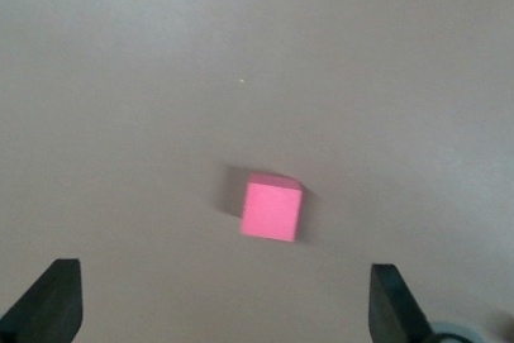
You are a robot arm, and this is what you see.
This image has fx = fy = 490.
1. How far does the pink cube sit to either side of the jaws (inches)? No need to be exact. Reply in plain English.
Roughly 1 inch right for the pink cube.
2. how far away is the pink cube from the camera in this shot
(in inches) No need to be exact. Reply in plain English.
It's about 22 inches away.
